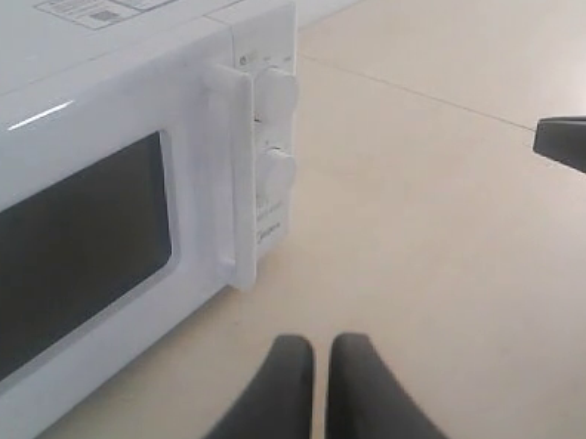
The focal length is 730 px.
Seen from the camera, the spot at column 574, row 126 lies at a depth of 20 in.
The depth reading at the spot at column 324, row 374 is 4 in.
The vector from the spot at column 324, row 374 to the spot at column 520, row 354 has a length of 22 in.
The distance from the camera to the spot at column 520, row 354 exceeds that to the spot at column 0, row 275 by 7 in.
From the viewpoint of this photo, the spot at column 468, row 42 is 46 in away.
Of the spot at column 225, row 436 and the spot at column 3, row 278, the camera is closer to the spot at column 225, row 436.
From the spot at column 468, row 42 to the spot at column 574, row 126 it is 28 in.
